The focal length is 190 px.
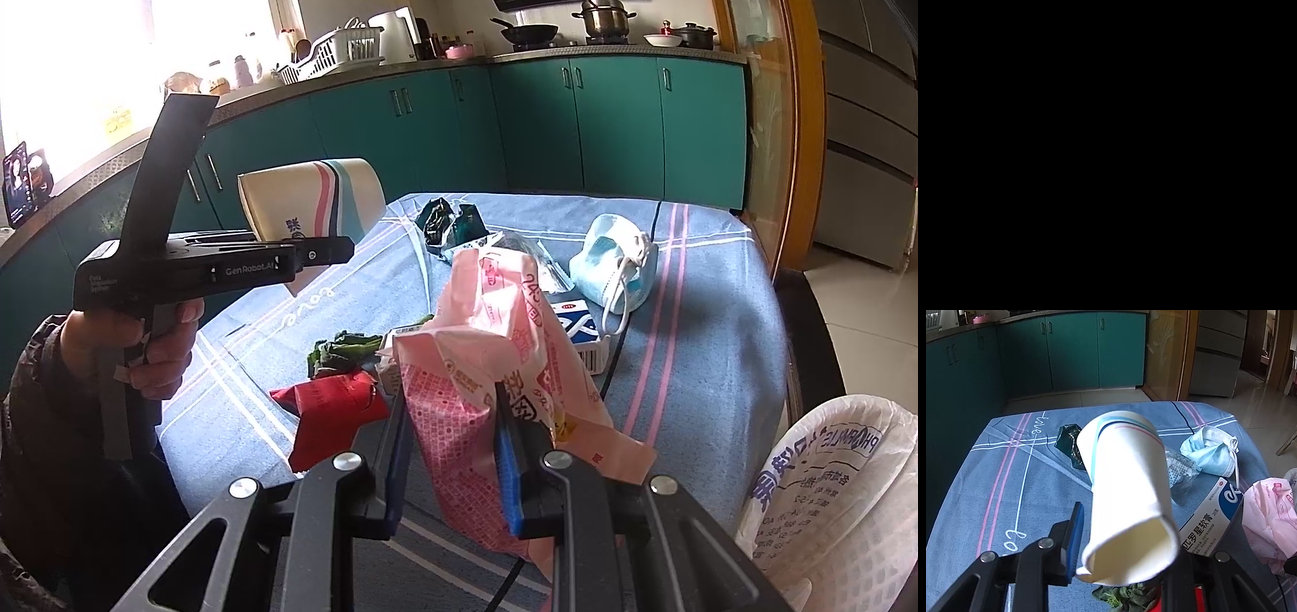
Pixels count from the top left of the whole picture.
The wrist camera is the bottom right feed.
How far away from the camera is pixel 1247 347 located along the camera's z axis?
3.113 m

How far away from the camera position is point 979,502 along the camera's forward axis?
0.211m

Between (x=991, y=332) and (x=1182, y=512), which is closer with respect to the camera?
(x=1182, y=512)

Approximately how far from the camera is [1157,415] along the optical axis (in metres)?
0.382

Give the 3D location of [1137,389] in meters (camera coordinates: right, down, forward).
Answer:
(0.255, -0.713, 1.808)

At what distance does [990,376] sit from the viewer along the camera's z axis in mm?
1120

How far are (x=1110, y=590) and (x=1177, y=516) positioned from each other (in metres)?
0.116

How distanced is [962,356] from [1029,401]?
870 millimetres

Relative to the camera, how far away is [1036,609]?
0.142 ft

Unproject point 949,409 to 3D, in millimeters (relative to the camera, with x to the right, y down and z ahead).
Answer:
(-772, -246, 652)

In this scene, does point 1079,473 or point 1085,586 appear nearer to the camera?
point 1085,586

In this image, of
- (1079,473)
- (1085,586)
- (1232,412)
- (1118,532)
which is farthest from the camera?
(1232,412)

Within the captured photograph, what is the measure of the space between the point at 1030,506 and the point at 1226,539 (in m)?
0.237

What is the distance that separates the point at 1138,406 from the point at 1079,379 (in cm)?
137.6

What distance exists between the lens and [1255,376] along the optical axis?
322.9 centimetres

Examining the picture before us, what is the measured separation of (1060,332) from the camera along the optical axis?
1.274 meters

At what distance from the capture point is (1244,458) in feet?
0.936

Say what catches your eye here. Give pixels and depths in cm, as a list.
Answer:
- desk (964, 509): 20.0 cm
- paper cup (1127, 490): 7.3 cm
